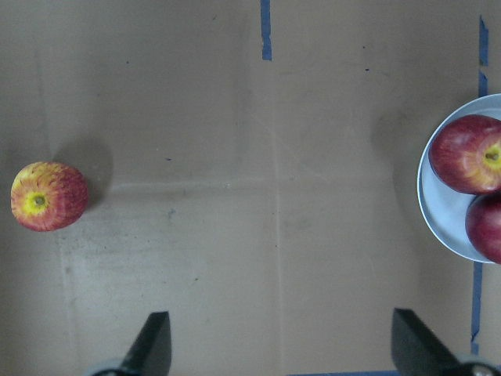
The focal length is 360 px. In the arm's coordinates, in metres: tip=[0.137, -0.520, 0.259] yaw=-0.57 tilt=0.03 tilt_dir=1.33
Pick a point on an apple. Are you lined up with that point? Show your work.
Apple: at (49, 192)
Spot straight below the gripper: (266, 225)
Error right in the picture: about -0.208 m
Error up in the picture: about 0.046 m
Picture right, in the arm's axes = (cos(yaw), sin(yaw)) = (cos(-0.57), sin(-0.57)) = (0.842, -0.540)
Picture up, in the arm's axes = (-sin(yaw), cos(yaw)) = (0.540, 0.842)
Move = error right * picture right + error up * picture up = -0.208 * (0.842, -0.540) + 0.046 * (0.540, 0.842) = (-0.150, 0.151) m
New position = tip + move = (0.137, -0.520) + (-0.150, 0.151) = (-0.013, -0.369) m
Distance to move = sqrt((-0.150)^2 + 0.151^2) = 0.213 m
Lined up (within 0.02 m)? 0.213 >= 0.02, so no
